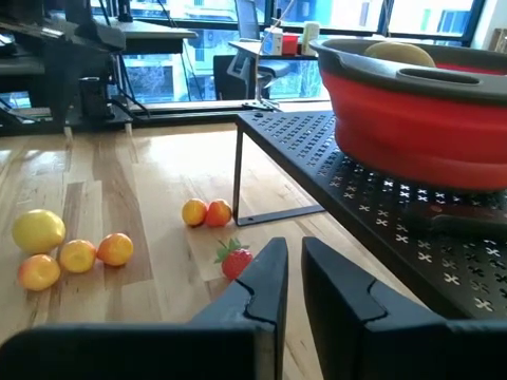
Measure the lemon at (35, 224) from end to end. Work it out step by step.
Real span ≈ 4.5 cm
Endpoints: (28, 211), (48, 250)
Span in pixels = sqrt((48 - 28)^2 + (250 - 211)^2) = 44 px
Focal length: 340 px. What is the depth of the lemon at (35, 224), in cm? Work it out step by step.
Depth = focal length * real span / span in pixels = 340 * 4.5 / 44 = 34.8 cm
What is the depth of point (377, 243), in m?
0.176
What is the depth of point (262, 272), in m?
0.078
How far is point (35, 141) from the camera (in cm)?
60.9
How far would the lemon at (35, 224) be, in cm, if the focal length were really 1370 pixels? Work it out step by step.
Depth = focal length * real span / span in pixels = 1370 * 4.5 / 44 = 140.1 cm
